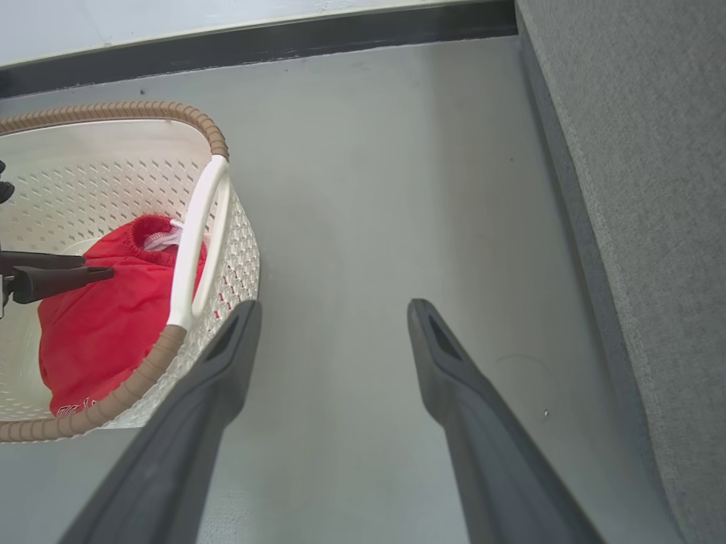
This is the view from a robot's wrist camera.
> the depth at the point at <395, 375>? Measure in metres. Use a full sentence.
The point at <395, 375> sits 0.309 metres from the camera.
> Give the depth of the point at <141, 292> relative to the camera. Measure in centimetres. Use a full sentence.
In camera coordinates, the point at <141, 292> has a depth of 31.8 centimetres.
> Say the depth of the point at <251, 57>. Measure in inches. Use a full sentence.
The estimated depth of the point at <251, 57> from the camera is 20.5 inches.
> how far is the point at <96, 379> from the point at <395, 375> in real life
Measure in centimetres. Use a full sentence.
The distance from the point at <395, 375> to the point at <96, 379> is 24.1 centimetres.
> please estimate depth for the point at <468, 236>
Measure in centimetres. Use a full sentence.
The z-distance from the camera to the point at <468, 236> is 36.2 centimetres.
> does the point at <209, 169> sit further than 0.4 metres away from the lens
No.
